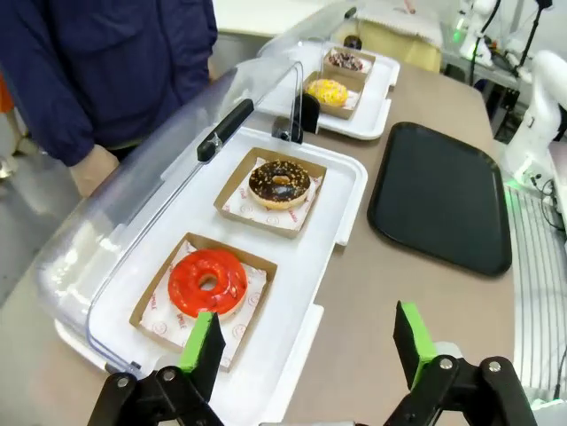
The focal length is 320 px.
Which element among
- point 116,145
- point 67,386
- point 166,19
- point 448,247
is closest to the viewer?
point 67,386

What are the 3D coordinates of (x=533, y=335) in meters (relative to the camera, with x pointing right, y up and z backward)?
(0.540, -0.254, -0.508)

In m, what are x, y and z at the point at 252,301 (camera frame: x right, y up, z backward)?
(-0.039, -0.103, -0.388)

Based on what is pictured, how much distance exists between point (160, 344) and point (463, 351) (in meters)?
0.386

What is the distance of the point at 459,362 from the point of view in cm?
8.7

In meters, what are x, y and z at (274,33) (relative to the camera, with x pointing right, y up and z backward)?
(-0.033, 0.650, -1.006)

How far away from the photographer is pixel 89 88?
0.482 m

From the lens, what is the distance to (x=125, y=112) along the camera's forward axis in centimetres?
55.4

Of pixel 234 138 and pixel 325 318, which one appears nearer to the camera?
pixel 325 318

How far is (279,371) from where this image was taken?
334 millimetres

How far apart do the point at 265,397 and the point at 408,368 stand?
0.258 m

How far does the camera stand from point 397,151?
1.993 feet

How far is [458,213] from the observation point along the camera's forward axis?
511mm

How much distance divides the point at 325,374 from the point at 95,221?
0.953 ft

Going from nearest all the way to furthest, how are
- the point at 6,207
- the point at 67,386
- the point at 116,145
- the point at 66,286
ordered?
the point at 66,286, the point at 67,386, the point at 116,145, the point at 6,207

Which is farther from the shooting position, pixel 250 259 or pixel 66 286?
pixel 250 259

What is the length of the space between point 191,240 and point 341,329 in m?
0.225

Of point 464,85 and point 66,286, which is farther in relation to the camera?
point 464,85

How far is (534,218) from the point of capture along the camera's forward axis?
72.0 cm

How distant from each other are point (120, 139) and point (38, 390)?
49.7 cm

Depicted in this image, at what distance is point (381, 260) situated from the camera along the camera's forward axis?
44.3 centimetres

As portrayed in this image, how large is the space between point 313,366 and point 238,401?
95 mm

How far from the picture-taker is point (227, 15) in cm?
115.0
